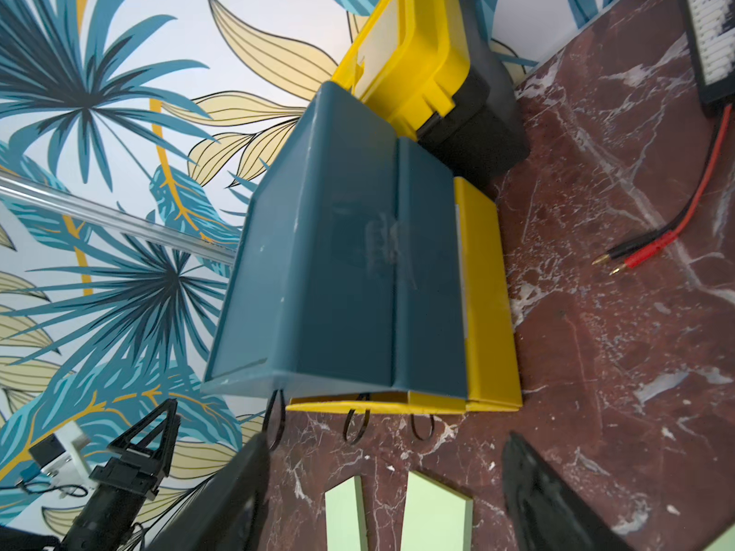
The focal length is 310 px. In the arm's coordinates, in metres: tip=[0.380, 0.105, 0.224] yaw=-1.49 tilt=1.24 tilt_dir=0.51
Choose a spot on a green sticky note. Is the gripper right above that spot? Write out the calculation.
Green sticky note: at (438, 511)
Spot straight below the gripper: (630, 471)
Offset right in the image ≈ -0.171 m
Offset up in the image ≈ -0.028 m
Image right, in the arm's axes = (cos(yaw), sin(yaw)) = (cos(-1.49), sin(-1.49)) = (0.081, -0.997)
Image up, in the arm's axes = (-sin(yaw), cos(yaw)) = (0.997, 0.081)
Move = offset right * image right + offset up * image up = -0.171 * (0.081, -0.997) + (-0.028) * (0.997, 0.081) = (-0.042, 0.168) m
Target = tip + move = (0.380, 0.105) + (-0.042, 0.168) = (0.338, 0.273) m
Distance to move = sqrt((-0.042)^2 + 0.168^2) = 0.173 m
Lined up (within 0.02 m)? 0.173 >= 0.02, so no
